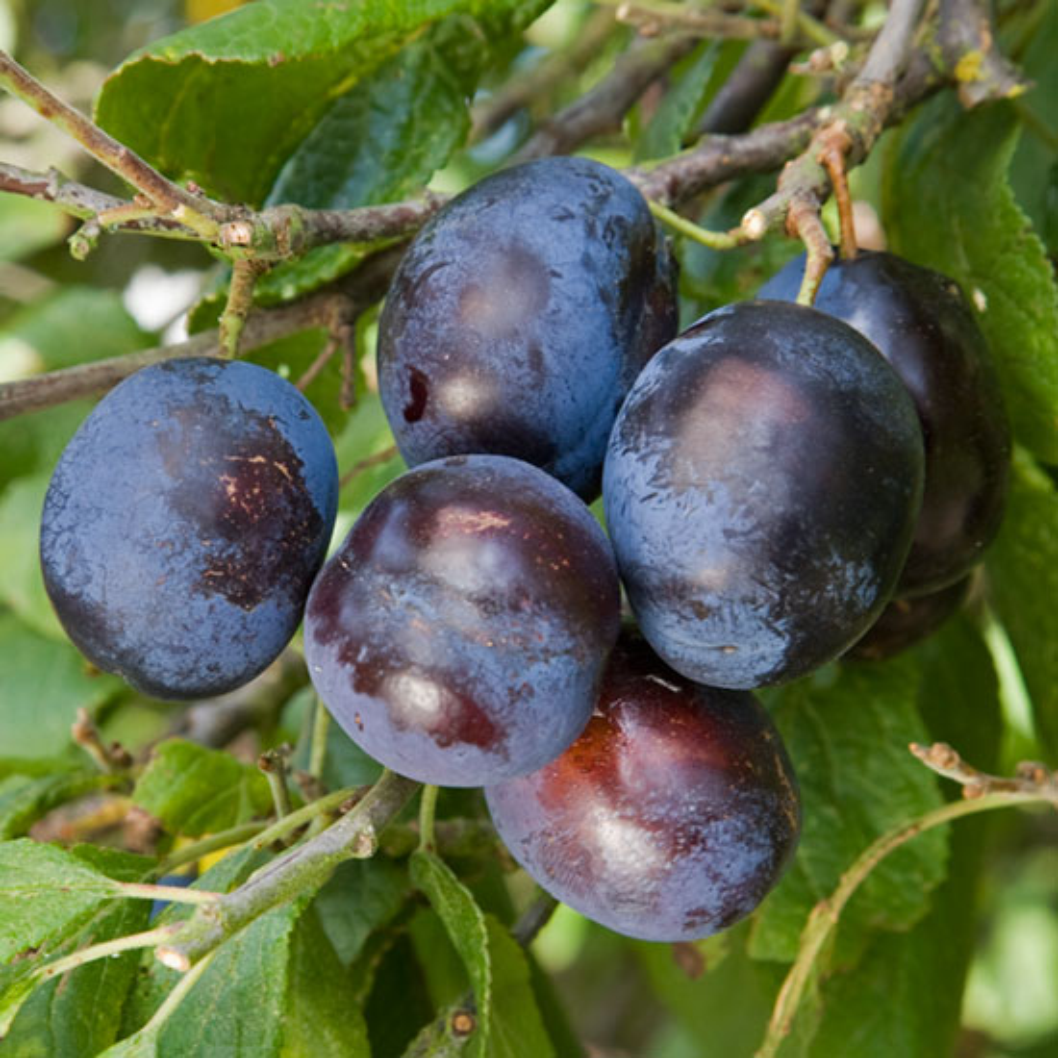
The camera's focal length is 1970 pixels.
(1) The twig at (289, 874) and the point at (341, 324): which of them is farther from the lens?
Solution: The farther one is the point at (341, 324).
(2) The point at (256, 87) and the dark purple plum at (760, 491): which of them is farther from the lens?
Solution: The farther one is the point at (256, 87).
(3) Say whether the cluster of plums at (518, 558) is located less than 40 cm from the camera that shot this.
Solution: Yes
(4) Estimate depth: the point at (664, 528). A rough figure will do.
Solution: I'd estimate 24 cm.
(5) How far from the point at (664, 528) is the cluster of plums at (518, 558)? A rough figure will do.
Solution: Roughly 2 cm in a straight line.
